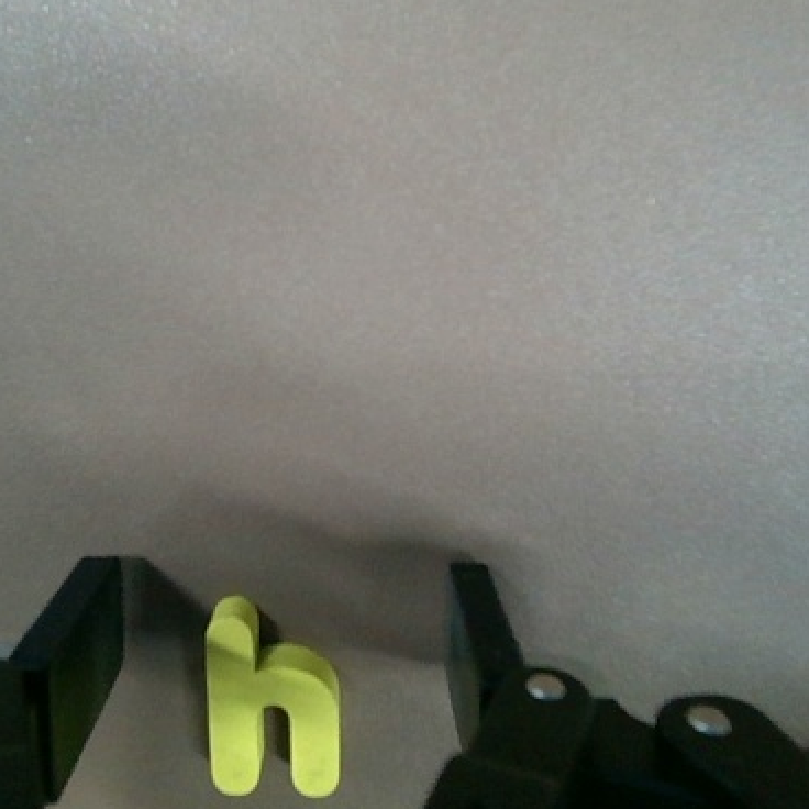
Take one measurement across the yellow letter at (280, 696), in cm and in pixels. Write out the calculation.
Physical size ≈ 2.3 cm
Opposite edges: (207, 699), (337, 694)
Size in the image = sqrt((337 - 207)^2 + (699 - 694)^2) = 130 px
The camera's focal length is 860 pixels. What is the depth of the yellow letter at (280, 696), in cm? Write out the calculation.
Depth = focal length * physical size / size in the image = 860 * 2.3 / 130 = 15.2 cm
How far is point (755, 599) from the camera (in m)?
0.150
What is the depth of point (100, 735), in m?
0.159
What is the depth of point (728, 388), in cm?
14.7
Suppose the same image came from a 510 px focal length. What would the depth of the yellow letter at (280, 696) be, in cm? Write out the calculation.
Depth = focal length * physical size / size in the image = 510 * 2.3 / 130 = 9.0 cm
